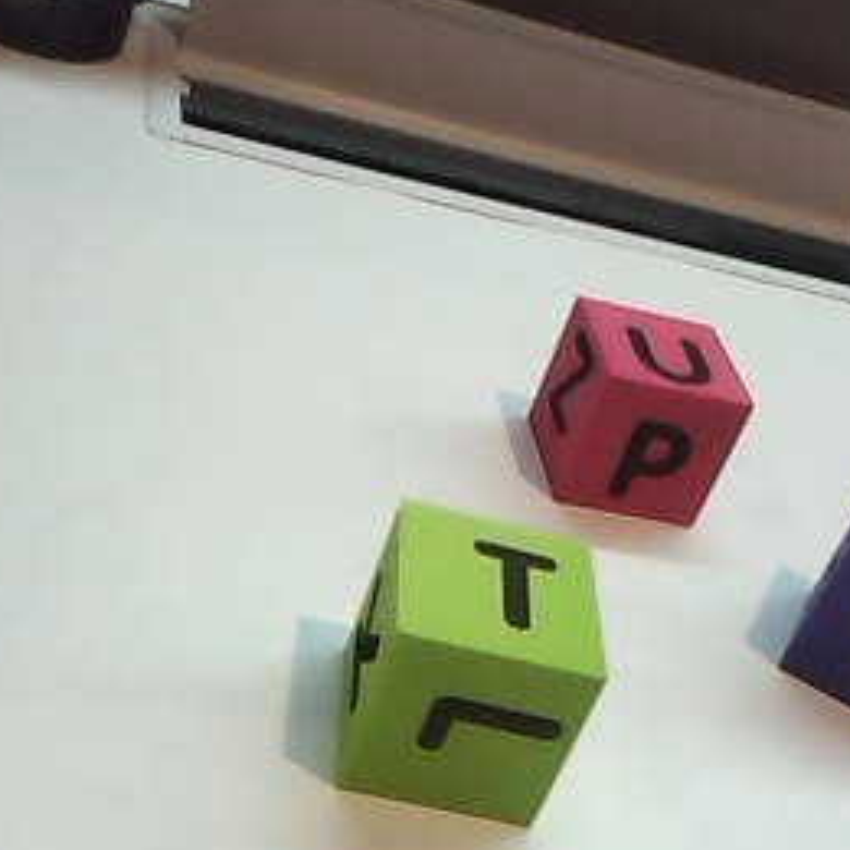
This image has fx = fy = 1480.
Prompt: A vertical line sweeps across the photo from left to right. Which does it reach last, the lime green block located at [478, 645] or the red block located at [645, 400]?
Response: the red block

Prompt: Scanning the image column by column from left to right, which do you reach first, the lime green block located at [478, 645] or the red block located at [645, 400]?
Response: the lime green block

